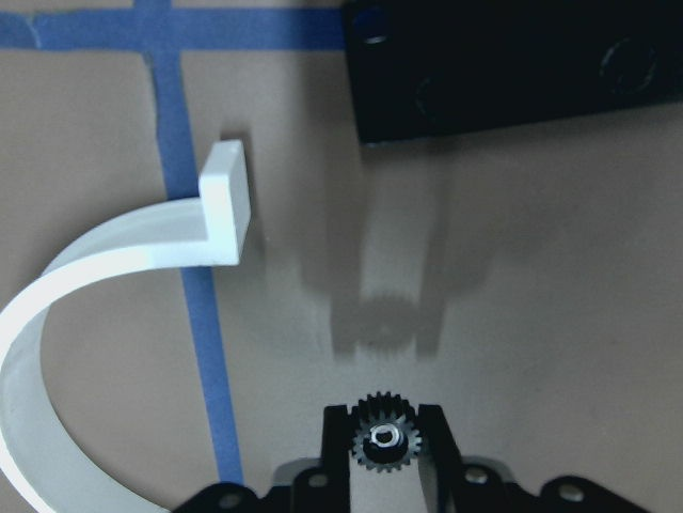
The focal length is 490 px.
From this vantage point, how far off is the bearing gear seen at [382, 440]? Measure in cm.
Approx. 15.5 centimetres.
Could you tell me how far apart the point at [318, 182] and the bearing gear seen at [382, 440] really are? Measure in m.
Approx. 0.083 metres.
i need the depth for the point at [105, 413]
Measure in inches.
Approx. 7.5 inches.
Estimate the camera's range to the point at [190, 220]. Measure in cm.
Approx. 13.4 centimetres.
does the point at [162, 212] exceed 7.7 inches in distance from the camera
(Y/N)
N.
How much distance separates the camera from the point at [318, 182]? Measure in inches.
Approx. 5.7 inches.
